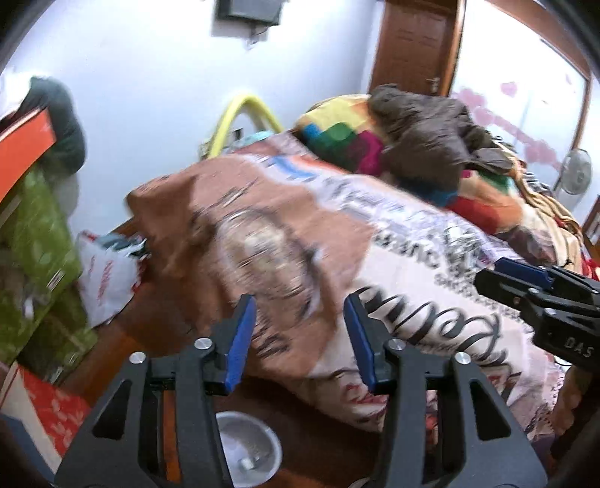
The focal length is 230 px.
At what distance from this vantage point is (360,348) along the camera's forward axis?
81 millimetres

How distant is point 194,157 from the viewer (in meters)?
1.055

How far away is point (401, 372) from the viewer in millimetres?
60

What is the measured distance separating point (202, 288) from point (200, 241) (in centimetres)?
6.3

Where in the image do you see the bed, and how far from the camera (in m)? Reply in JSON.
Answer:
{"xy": [431, 308], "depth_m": 0.269}

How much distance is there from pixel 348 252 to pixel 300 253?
2.81 inches

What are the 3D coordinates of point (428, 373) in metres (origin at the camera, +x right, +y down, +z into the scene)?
(0.044, 0.045, 0.061)

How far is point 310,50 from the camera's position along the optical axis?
1291 millimetres

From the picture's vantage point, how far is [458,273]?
0.319 m

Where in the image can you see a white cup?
(248, 447)

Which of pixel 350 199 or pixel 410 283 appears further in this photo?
pixel 350 199

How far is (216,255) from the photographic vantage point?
0.891 feet

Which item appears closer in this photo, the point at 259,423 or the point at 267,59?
the point at 259,423

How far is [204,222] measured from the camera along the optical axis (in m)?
0.289

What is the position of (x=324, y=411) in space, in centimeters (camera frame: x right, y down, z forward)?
(3.8, 27.7, 30.1)

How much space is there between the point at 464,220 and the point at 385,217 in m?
0.229

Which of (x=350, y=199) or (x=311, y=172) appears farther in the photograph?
(x=311, y=172)

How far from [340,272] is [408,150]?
365 mm

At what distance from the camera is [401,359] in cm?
6.6
